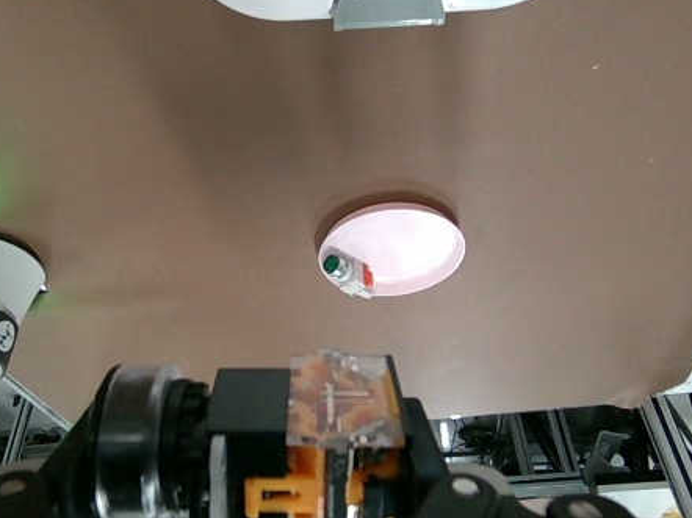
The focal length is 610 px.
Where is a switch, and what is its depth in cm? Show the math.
Pixel: (348, 273)
Edges: (322, 261), (373, 287)
Size in the image = sqrt((373 - 322)**2 + (287 - 261)**2) = 57 px
Physical size ~ 7.9 cm
Distance from the camera = focal length * physical size / size in the image = 610 * 7.9 / 57 = 84.5 cm
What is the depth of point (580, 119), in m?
0.621
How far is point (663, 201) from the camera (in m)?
0.720
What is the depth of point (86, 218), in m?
0.736
